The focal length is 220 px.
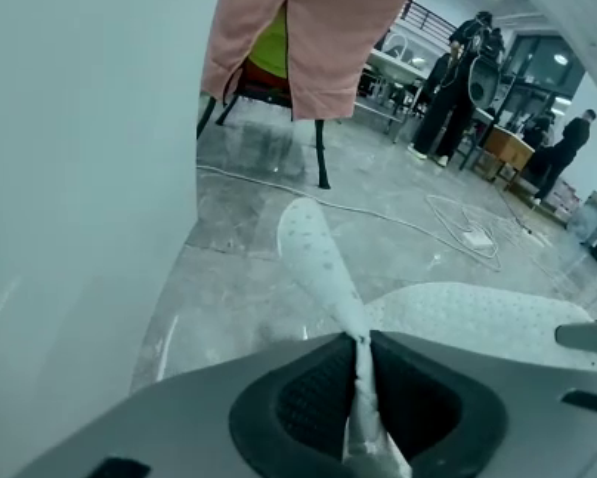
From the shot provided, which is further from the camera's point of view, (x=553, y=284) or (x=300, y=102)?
(x=553, y=284)

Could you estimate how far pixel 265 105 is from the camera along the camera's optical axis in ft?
5.87

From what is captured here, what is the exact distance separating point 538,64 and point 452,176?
6439 millimetres

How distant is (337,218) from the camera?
0.76 m

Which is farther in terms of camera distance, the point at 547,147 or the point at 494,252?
the point at 547,147

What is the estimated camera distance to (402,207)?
942mm

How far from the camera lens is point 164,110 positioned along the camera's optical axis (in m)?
0.31

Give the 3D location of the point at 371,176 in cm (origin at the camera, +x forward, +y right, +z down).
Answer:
(114.4, 39.0, -34.4)

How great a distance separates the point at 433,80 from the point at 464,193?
7.397ft

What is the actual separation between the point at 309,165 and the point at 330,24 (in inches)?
24.42

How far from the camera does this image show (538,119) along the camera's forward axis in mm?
2138

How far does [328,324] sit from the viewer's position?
448 mm

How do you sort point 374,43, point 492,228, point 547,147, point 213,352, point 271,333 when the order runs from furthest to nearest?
1. point 547,147
2. point 492,228
3. point 374,43
4. point 271,333
5. point 213,352

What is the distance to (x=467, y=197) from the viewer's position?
55.12 inches

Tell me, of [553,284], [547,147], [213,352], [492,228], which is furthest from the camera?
[547,147]

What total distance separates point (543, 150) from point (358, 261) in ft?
12.59

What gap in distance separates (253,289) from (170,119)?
35.4 cm

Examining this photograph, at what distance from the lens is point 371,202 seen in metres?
0.91

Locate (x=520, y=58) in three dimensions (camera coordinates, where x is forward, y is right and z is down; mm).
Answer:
(3201, 6101, -5434)

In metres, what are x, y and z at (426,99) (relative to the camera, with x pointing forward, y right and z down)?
(2.583, 1.795, -2.101)

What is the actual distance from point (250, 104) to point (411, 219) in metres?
1.62

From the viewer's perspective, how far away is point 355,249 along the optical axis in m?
0.65

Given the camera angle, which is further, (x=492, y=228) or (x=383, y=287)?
(x=492, y=228)
